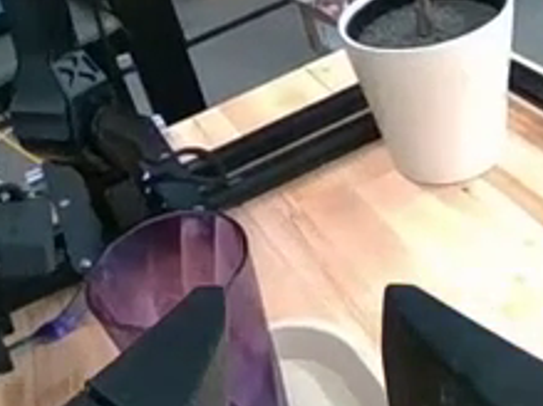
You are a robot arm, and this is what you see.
[request] What is the depth value of pixel (38, 80), in cm?
[reply] 59.6 centimeters
[request] What is the depth value of pixel (231, 6), in cm?
[reply] 333.5 centimeters
[request] What is the depth value of pixel (288, 13), in cm?
[reply] 310.9 centimeters
[request] What is the depth value of pixel (92, 328), in cm?
[reply] 65.3 centimeters
